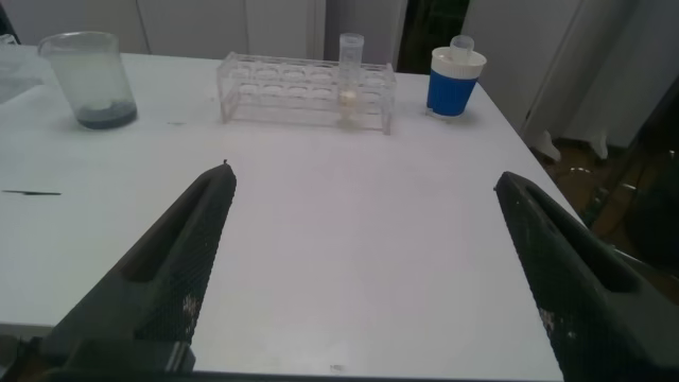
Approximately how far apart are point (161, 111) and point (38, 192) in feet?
0.639

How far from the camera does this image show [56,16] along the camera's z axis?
1.218 metres

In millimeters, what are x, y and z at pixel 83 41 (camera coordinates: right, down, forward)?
(-314, -189, 421)

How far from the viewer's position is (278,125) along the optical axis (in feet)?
1.602

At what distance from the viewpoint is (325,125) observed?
0.492m

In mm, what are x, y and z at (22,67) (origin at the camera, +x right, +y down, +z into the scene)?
(-508, -206, 551)

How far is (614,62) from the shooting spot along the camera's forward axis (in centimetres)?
159.1

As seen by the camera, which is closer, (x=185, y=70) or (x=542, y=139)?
(x=185, y=70)

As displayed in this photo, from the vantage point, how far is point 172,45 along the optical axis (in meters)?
1.357

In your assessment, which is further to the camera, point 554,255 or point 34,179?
point 34,179

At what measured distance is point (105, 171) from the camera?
0.387m

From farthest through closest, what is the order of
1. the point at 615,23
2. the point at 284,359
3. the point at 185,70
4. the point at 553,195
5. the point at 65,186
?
the point at 615,23, the point at 185,70, the point at 553,195, the point at 65,186, the point at 284,359

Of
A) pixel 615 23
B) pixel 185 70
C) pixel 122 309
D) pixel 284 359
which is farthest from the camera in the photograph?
pixel 615 23

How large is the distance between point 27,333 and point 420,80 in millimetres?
646

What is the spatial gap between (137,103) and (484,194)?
0.504m

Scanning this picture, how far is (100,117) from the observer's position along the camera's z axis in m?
0.438

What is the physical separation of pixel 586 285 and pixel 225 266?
274 mm

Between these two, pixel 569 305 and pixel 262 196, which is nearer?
pixel 569 305

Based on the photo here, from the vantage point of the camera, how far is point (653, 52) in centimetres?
151.7

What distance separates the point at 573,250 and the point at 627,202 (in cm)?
185.7

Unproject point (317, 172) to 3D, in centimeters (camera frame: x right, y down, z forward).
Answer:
(-2.3, -2.7, 41.0)

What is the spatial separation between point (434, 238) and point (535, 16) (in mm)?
1425

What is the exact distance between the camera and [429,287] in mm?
297
